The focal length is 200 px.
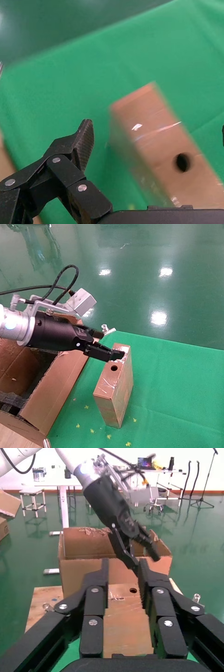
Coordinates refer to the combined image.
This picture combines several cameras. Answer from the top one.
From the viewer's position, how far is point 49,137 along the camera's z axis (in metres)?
0.44

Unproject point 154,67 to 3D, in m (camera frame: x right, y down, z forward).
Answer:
(0.102, -0.108, 0.482)

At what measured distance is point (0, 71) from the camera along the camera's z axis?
0.47 metres

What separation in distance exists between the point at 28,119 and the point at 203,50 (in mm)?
444

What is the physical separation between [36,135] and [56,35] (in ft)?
0.77

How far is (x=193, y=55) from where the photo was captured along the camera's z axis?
493 millimetres

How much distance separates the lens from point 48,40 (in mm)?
492

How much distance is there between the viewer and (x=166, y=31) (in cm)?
50.9

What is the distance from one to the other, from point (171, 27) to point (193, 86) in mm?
169

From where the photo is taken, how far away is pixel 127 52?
0.49m

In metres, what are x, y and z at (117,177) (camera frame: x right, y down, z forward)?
(0.013, 0.136, 0.421)

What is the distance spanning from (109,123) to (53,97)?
0.428 ft

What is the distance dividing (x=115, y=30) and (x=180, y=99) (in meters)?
0.23

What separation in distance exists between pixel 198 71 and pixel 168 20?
158mm

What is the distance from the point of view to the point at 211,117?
1.486 ft

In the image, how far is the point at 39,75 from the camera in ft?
1.54

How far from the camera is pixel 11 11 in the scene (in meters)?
0.51

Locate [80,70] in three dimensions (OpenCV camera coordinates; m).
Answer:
(-0.068, -0.094, 0.475)
